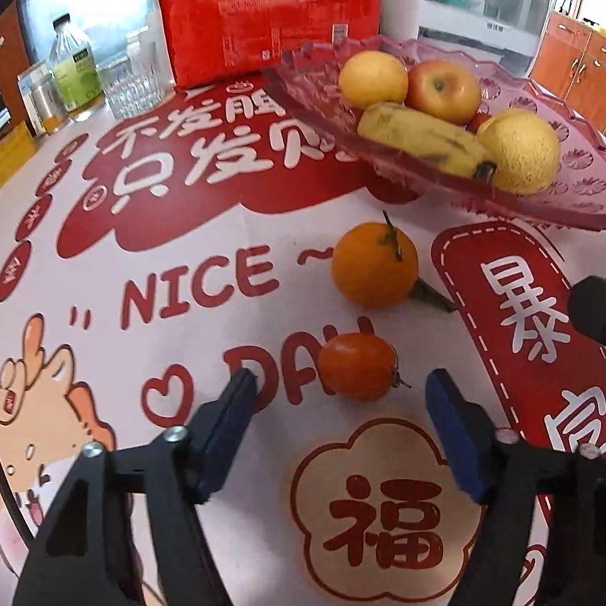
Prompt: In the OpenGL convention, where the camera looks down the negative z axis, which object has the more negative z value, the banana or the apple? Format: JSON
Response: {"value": "the apple"}

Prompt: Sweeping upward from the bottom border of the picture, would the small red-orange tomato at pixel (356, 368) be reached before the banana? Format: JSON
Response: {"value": "yes"}

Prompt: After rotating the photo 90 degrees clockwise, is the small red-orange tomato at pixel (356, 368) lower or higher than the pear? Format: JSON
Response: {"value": "higher"}

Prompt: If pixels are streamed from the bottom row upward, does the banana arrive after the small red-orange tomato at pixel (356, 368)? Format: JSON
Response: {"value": "yes"}

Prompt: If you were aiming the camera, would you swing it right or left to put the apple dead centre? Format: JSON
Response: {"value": "right"}

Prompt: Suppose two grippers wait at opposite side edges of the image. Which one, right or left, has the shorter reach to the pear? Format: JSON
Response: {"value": "right"}

